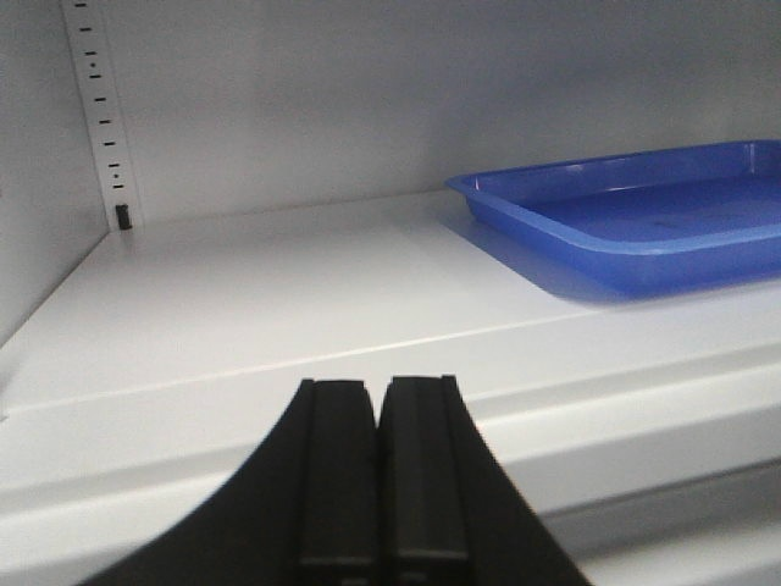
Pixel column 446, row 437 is 6.8 cm above the shelf.
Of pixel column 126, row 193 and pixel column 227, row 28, pixel column 227, row 28 is higher.
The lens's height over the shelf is 12.3 cm.
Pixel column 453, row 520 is 6.8 cm above the shelf.
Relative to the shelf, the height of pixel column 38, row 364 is 0.0 cm.
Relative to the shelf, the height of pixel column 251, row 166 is 4.2 cm.
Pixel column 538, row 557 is 6.8 cm above the shelf.
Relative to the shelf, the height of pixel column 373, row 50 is 14.0 cm.
